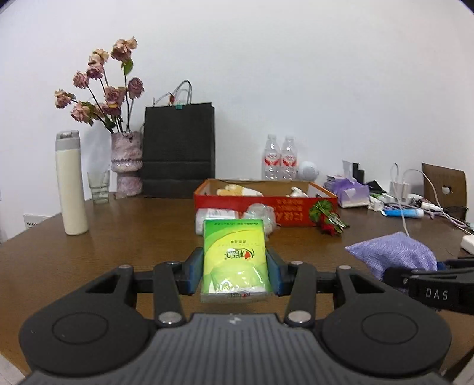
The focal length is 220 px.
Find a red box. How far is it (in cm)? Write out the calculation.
Pixel: (292, 211)
Edges: (194, 201), (337, 204)
Size in the image = √((337 - 194)² + (204 - 201)²) = 143 px
Actual size ≈ 32.8 cm
Distance from the camera = focal length × actual size / size in the image = 220 × 32.8 / 143 = 50.5 cm
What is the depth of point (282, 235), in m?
0.451
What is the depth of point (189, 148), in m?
0.723
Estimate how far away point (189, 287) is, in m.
0.099
